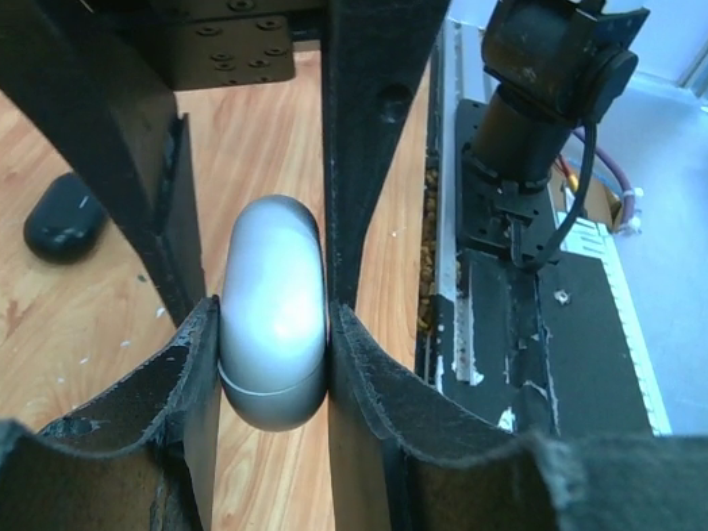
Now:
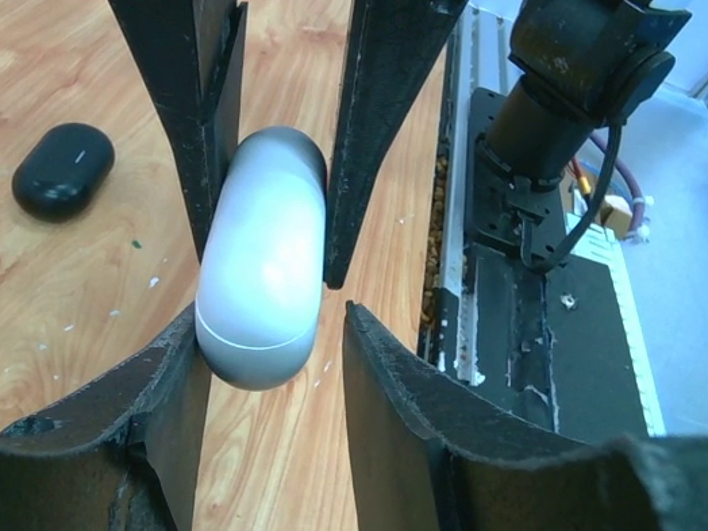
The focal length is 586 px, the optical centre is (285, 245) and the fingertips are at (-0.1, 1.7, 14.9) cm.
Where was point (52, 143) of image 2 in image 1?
[57, 192]
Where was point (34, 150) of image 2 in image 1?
[42, 200]
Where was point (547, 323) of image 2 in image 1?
[542, 320]
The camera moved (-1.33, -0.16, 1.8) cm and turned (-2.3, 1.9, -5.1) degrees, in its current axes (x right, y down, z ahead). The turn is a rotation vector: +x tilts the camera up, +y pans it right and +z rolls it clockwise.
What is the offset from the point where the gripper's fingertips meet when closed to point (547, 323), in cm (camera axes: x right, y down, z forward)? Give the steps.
In image 1: (542, 320)
Lens distortion: small
With the camera's turn undone = (542, 320) rotated by (2.3, -1.9, 5.1) degrees = (511, 317)
Shift in x = 511 - 547 = -36 px
Pixels from centre = 511 - 285 = 226 px
Depth = (focal length × move right - pixels from centre × move ahead) / shift = (586 × (-1.33) - 226 × 1.8) / (-36) = (-779.38 - 406.8) / (-36) = -1186.18 / (-36) = 32.9 cm
Right of the camera = (x - centre x) × depth / focal length = (547 - 285) × 32.9 / 586 = 14.7 cm
Down from the camera = (y - centre y) × depth / focal length = (323 - 245) × 32.9 / 586 = 4.4 cm
From the fingertips = (right, down, depth) - fingertips = (14.7, 4.4, 32.9) - (-0.1, 1.7, 14.9) = (14.8, 2.7, 18.0) cm
Between the fingers? no
